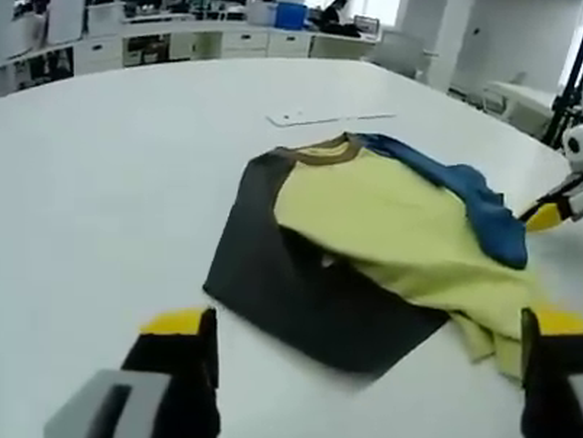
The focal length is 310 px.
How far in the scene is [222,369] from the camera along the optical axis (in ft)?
0.613

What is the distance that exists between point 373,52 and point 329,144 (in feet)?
9.100

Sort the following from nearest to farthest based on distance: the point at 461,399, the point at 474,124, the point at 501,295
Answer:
the point at 461,399 → the point at 501,295 → the point at 474,124

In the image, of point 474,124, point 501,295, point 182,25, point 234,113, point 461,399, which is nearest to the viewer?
point 461,399

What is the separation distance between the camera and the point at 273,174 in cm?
37.0

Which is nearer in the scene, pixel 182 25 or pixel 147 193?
pixel 147 193

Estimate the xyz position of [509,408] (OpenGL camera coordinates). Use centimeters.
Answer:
(14.5, -14.8, -14.9)

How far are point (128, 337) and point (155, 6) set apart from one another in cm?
650.6

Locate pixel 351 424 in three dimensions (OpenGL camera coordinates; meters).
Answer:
(0.029, -0.130, -0.159)

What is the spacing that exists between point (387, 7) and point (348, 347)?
588.1 centimetres

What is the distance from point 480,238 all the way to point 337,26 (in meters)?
2.954

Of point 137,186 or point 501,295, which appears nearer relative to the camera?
point 501,295

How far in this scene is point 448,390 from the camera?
0.171 metres

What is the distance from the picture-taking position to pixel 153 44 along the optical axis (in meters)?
3.848

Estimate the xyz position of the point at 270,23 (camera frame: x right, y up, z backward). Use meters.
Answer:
(-0.283, 1.728, -2.370)

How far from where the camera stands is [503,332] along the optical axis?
0.606ft

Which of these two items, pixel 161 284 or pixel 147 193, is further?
pixel 147 193

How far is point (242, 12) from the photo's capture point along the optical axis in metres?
5.206

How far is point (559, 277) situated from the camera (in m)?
0.248

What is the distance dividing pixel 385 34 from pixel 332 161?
9.517 ft

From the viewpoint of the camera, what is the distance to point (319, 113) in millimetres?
570

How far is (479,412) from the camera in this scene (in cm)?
15.2

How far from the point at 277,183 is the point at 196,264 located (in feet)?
0.479
